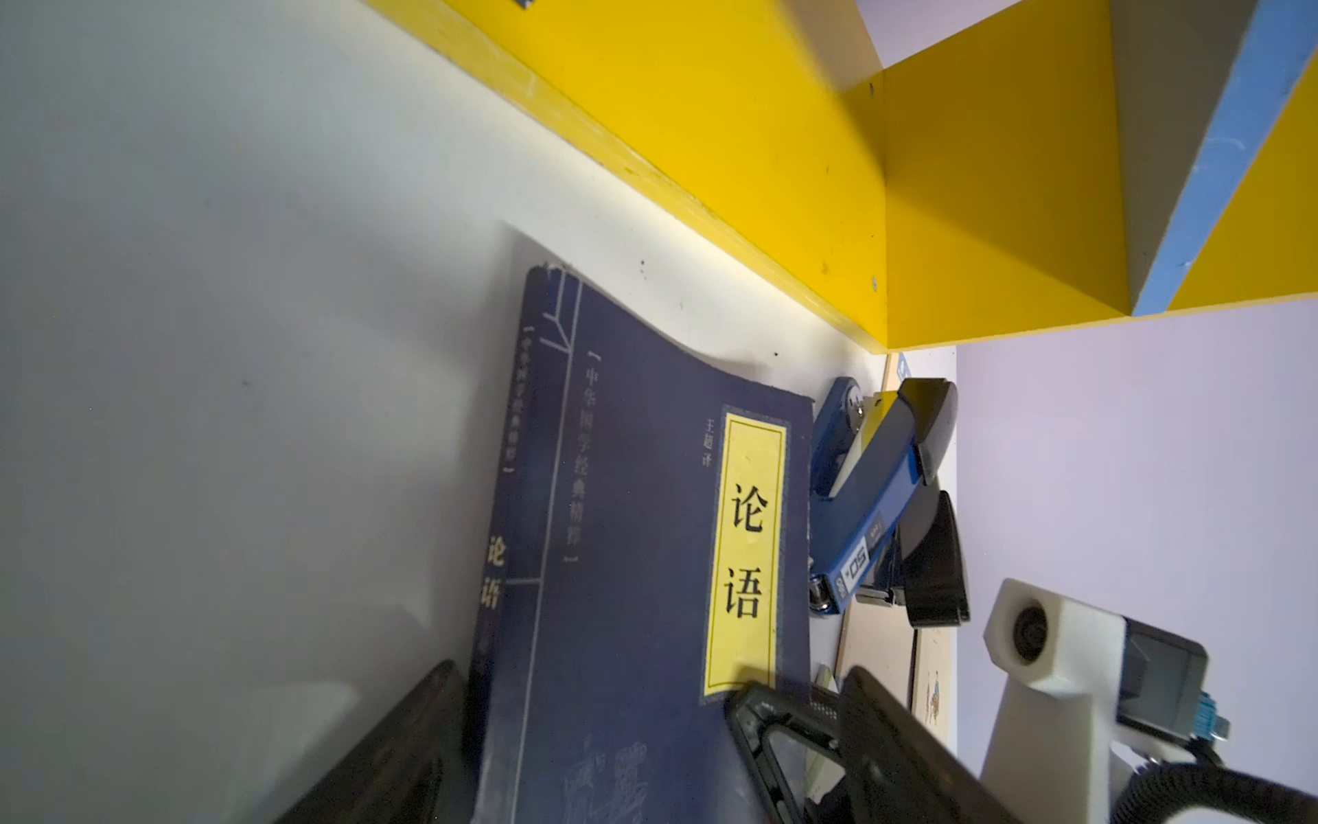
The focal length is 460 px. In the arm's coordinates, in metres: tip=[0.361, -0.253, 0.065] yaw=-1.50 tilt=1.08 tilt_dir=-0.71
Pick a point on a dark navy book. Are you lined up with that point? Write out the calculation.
Dark navy book: at (642, 581)
Spot straight below the gripper: (580, 664)
Offset right in the picture ~ 0.021 m
Offset up in the picture ~ 0.016 m
Picture right, in the arm's axes = (cos(yaw), sin(yaw)) = (cos(-1.50), sin(-1.50)) = (0.071, -0.997)
Picture up, in the arm's axes = (-sin(yaw), cos(yaw)) = (0.997, 0.071)
Move = offset right * picture right + offset up * picture up = 0.021 * (0.071, -0.997) + 0.016 * (0.997, 0.071) = (0.017, -0.020) m
Target = tip + move = (0.361, -0.253) + (0.017, -0.020) = (0.378, -0.273) m
Distance to move = sqrt(0.017**2 + (-0.020)**2) = 0.026 m
Lined up (within 0.02 m)? 0.026 >= 0.02, so no
